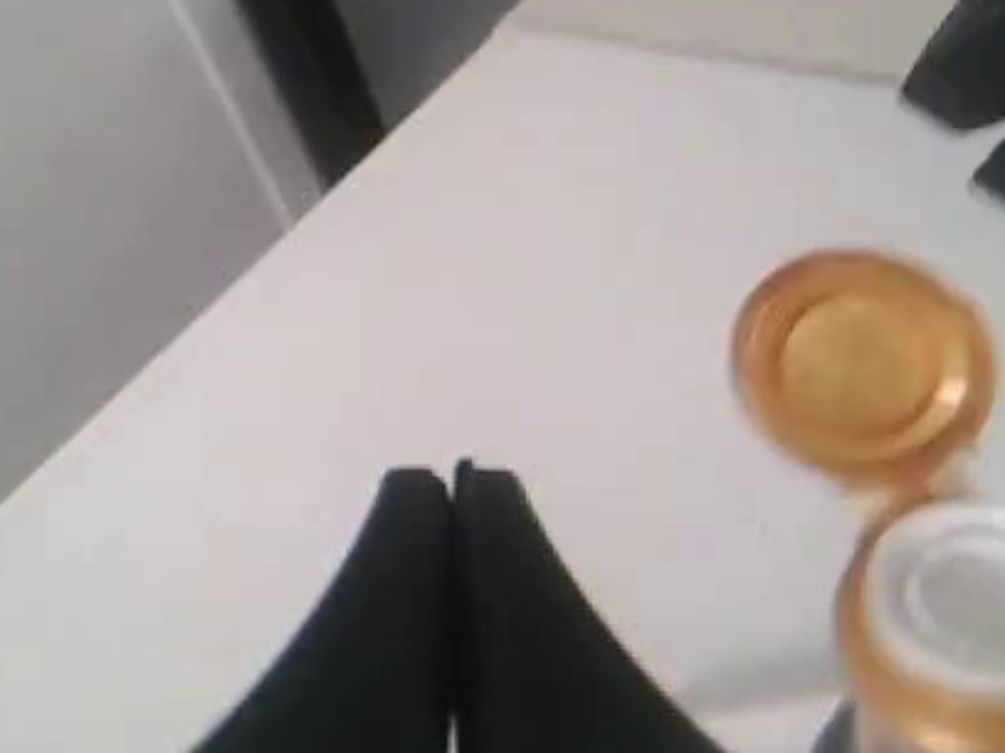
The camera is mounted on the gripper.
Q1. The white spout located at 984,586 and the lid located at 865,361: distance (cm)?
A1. 3.9 cm.

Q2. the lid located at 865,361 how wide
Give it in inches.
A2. 1.6 in.

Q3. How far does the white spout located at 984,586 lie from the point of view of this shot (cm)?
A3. 19.3 cm.

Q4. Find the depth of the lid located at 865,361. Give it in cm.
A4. 19.8 cm.

